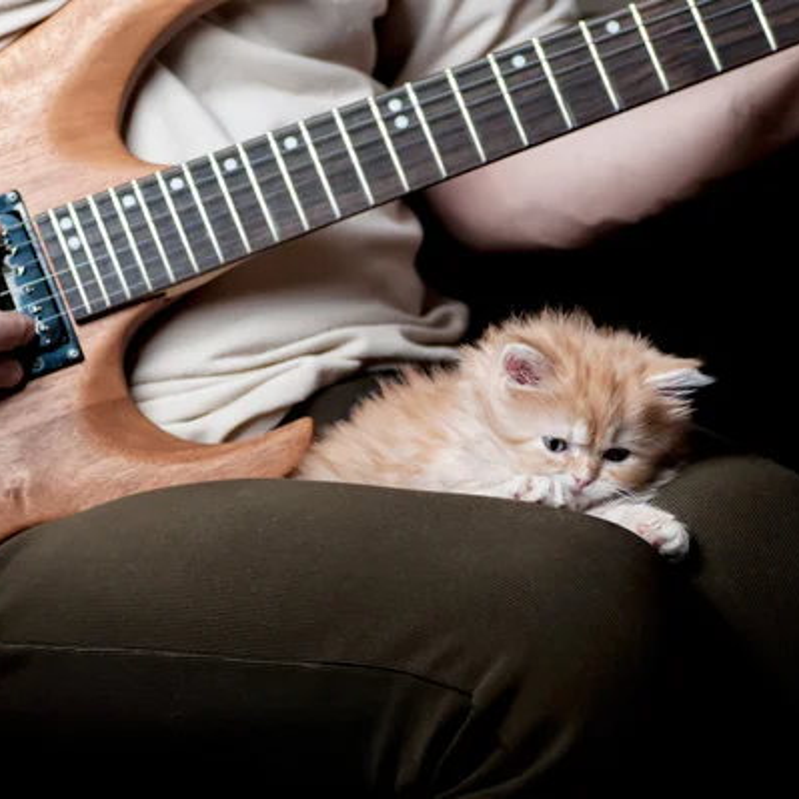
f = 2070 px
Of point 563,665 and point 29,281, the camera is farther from point 29,281.
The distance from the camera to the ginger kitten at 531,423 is 99 cm.
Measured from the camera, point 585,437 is 98 cm away.
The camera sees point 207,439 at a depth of 98 cm.
